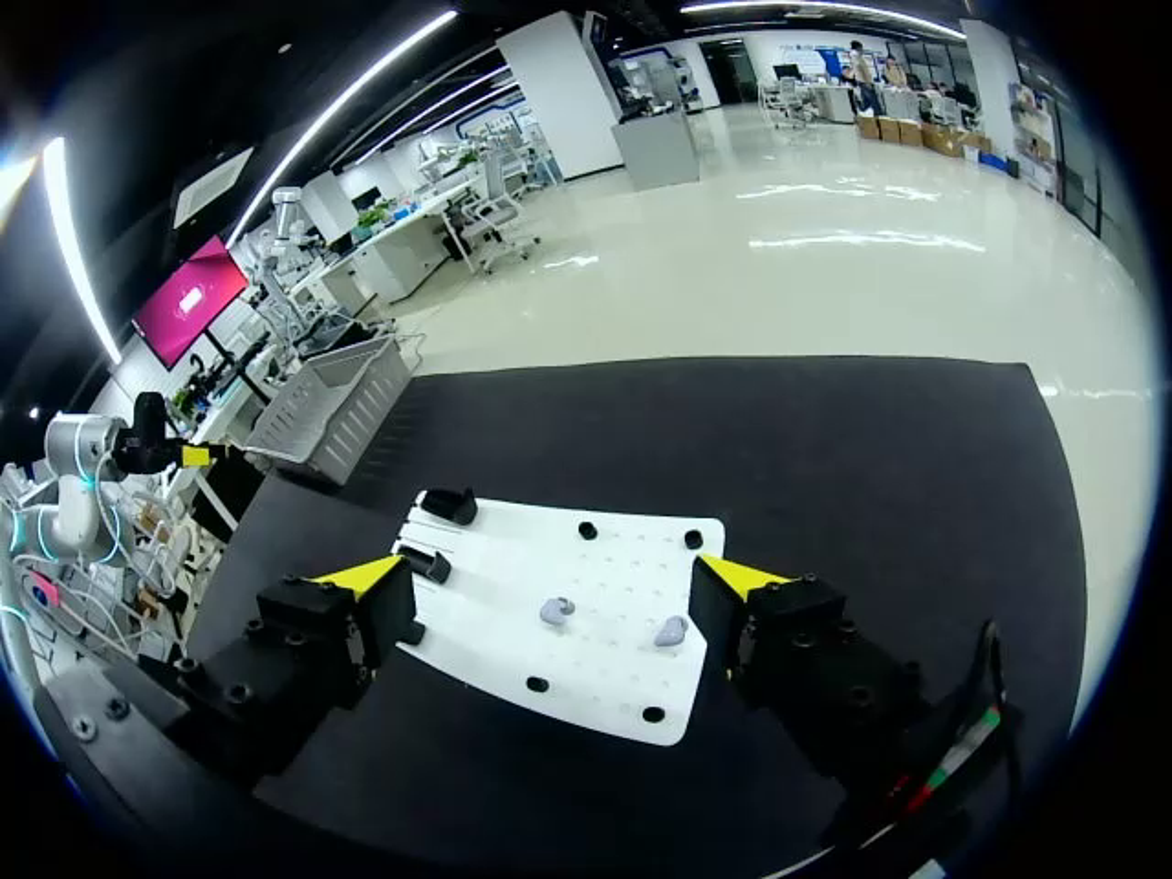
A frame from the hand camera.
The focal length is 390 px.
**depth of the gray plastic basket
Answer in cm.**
64.8

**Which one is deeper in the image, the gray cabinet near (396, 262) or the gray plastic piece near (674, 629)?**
gray cabinet

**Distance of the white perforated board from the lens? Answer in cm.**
25.0

